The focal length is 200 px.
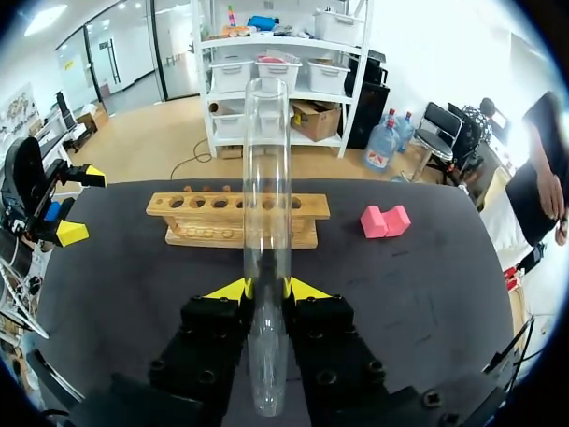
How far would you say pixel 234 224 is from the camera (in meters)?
0.291

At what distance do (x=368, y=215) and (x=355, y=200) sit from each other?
0.066 metres

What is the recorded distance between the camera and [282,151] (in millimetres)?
101

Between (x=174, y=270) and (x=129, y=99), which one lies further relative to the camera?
(x=129, y=99)

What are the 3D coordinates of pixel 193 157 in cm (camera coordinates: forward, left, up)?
(162.9, 82.8, 51.5)

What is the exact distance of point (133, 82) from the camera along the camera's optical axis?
2.664 meters

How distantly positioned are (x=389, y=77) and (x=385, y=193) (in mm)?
1855

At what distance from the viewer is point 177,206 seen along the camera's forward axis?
0.805ft

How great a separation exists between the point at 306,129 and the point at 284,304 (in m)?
1.621

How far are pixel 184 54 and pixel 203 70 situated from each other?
6.916 feet

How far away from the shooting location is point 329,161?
5.495ft

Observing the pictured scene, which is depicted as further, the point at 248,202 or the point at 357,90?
the point at 357,90

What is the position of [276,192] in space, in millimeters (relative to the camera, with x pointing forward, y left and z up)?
(98, 4, 10)

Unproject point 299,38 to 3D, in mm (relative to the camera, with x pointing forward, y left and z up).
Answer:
(887, -116, 1110)

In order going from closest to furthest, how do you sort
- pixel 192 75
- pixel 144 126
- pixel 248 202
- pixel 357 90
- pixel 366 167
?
pixel 248 202 < pixel 357 90 < pixel 366 167 < pixel 144 126 < pixel 192 75

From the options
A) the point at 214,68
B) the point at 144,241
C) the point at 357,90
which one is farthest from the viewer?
the point at 357,90

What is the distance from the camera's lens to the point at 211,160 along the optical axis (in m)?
1.602

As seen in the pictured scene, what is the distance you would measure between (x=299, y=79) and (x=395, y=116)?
111.0 centimetres

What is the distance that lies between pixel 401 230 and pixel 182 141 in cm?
209.4

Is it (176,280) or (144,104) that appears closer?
(176,280)

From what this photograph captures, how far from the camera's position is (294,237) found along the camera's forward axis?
29.4cm

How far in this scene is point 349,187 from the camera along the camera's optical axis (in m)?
0.393

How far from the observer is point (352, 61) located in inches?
50.03
